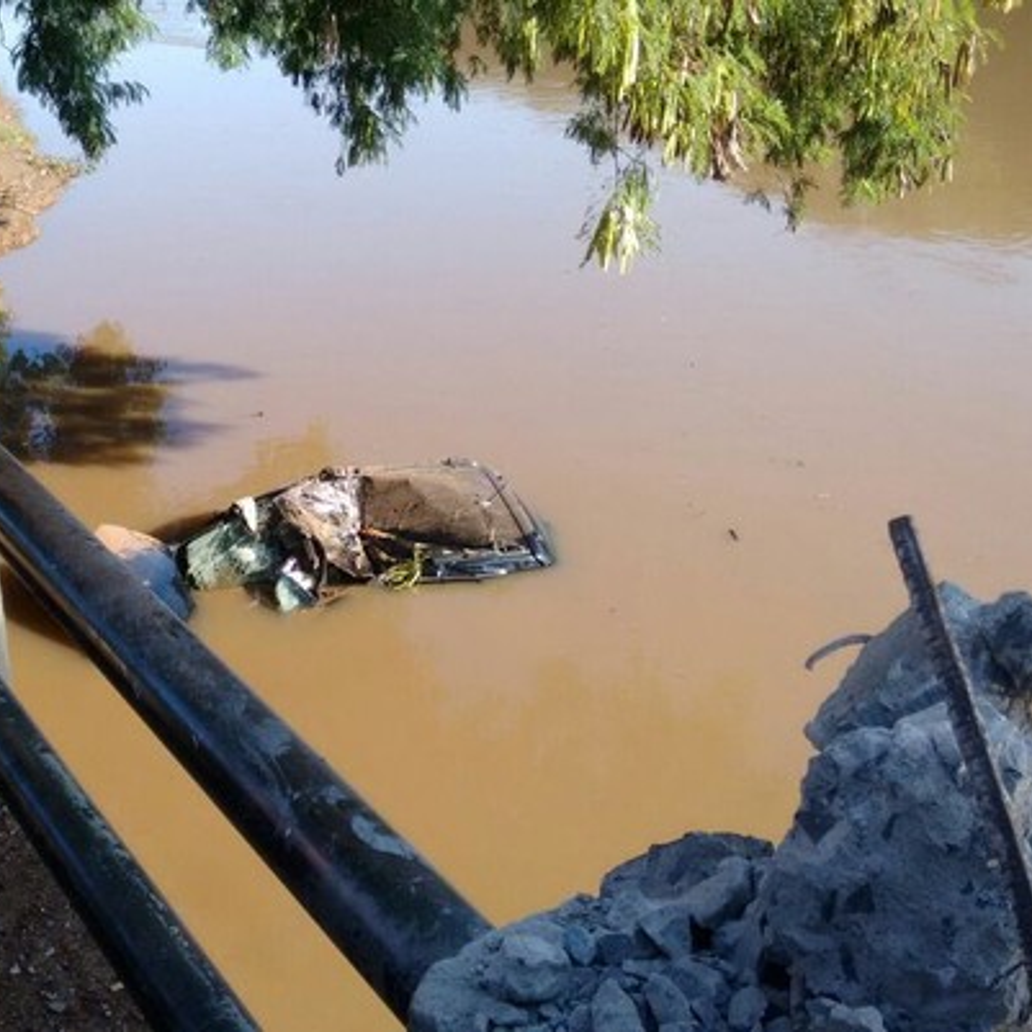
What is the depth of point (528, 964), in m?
0.955
